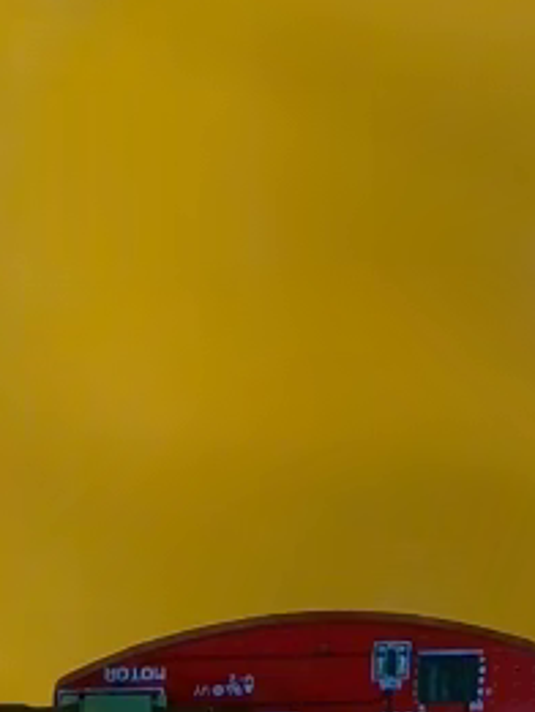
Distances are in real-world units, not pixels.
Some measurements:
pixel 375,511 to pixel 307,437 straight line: 2.2 centimetres
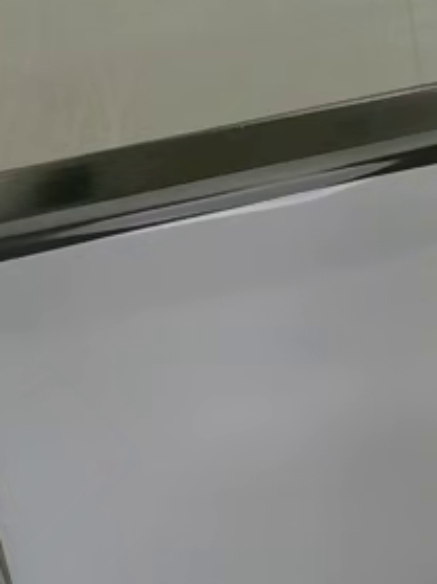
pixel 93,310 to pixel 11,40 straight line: 7.7 centimetres
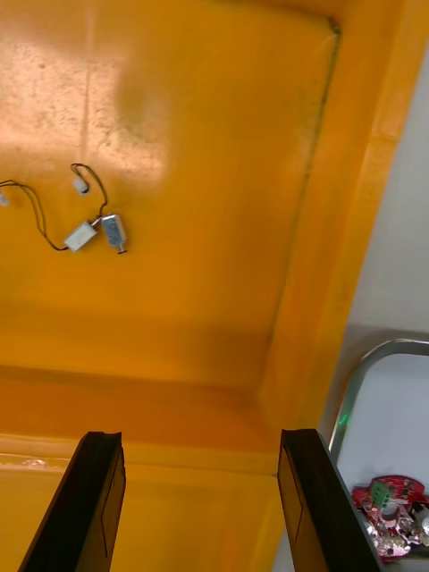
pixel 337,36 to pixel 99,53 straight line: 15.0 centimetres
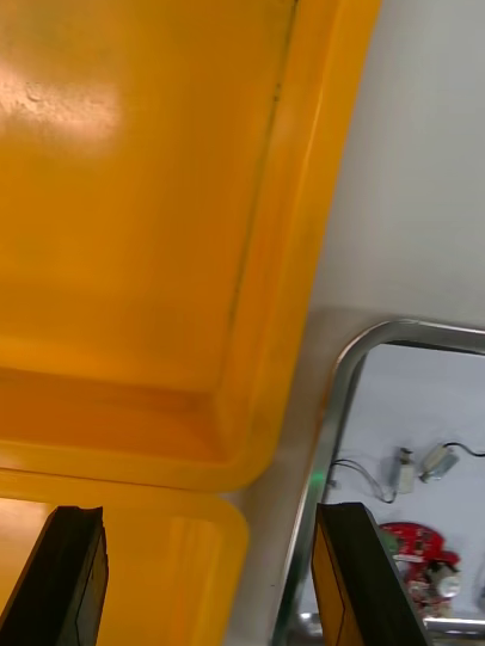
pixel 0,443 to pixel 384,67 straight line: 27.0 centimetres
